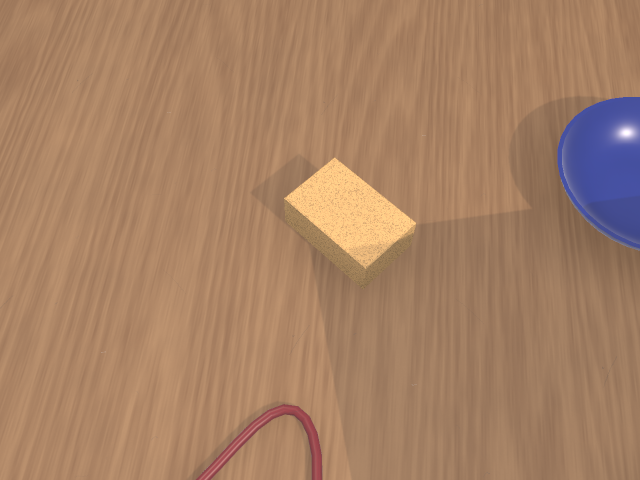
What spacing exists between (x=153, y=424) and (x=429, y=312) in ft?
0.598

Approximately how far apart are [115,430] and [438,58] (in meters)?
0.365

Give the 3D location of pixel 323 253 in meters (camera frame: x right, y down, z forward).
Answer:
(0.002, 0.009, 0.470)

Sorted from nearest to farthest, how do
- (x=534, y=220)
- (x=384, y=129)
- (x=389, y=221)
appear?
(x=389, y=221) → (x=534, y=220) → (x=384, y=129)

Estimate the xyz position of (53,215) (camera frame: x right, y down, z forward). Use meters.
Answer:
(-0.183, -0.017, 0.486)

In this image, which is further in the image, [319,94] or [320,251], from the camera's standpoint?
[319,94]

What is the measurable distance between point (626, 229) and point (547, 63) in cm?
15.8

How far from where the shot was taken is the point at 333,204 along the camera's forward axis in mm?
457

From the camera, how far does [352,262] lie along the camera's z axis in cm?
44.3

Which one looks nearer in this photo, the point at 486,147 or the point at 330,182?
the point at 330,182

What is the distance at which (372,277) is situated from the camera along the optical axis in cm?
45.7

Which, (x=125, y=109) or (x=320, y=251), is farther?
(x=125, y=109)

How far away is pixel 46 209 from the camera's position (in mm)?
488

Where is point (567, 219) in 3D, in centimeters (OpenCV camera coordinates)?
(17.1, -1.4, 48.8)

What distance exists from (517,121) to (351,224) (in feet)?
0.562

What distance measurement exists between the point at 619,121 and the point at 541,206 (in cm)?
8.8

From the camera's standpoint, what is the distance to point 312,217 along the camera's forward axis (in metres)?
0.451

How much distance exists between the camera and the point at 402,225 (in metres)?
0.449

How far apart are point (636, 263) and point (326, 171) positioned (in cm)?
21.5

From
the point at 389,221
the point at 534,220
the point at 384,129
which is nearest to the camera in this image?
the point at 389,221

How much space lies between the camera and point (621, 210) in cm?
48.8

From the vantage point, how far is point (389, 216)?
17.81 inches

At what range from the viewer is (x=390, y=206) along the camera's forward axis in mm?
456
